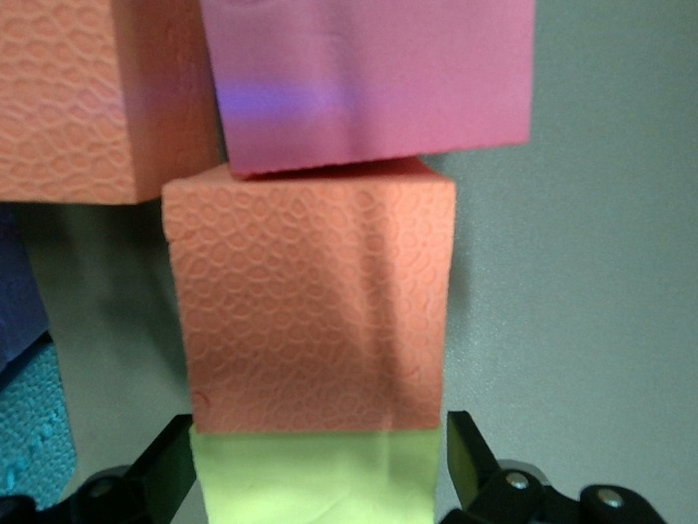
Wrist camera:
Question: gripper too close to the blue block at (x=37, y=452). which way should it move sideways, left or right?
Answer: right

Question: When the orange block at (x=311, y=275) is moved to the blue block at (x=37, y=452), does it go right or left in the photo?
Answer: left

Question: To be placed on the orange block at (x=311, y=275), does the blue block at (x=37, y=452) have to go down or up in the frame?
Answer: up

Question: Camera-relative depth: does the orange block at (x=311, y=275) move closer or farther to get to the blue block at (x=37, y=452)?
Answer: farther

